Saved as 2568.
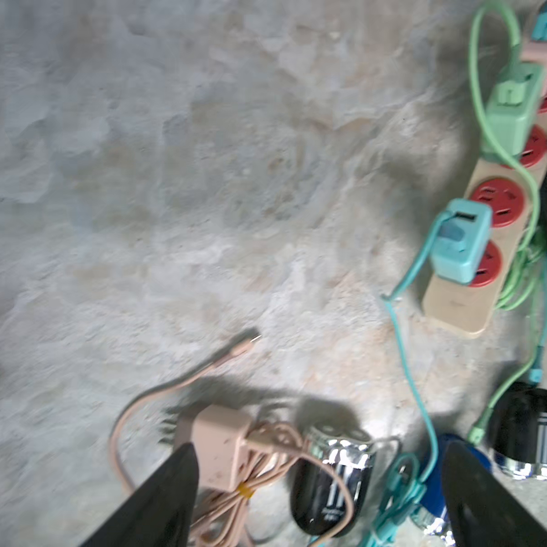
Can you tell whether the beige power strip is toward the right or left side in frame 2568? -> right
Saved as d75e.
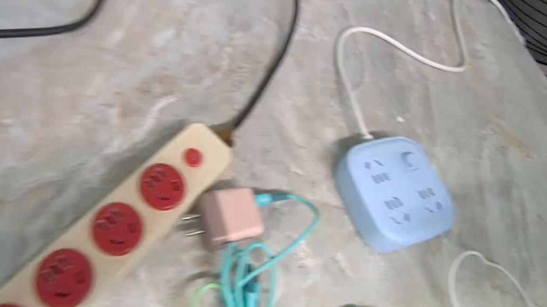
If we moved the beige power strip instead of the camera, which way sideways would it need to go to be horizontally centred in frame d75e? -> right
